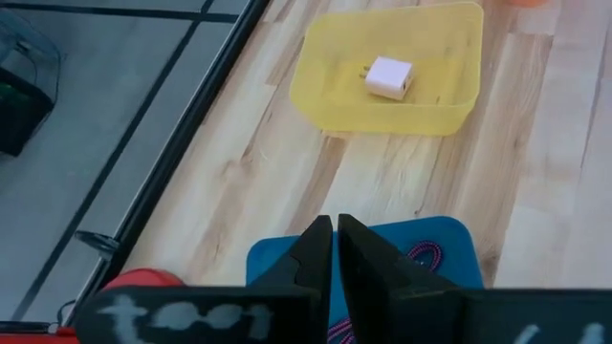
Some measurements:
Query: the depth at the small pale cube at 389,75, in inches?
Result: 14.1
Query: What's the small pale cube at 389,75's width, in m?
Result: 0.049
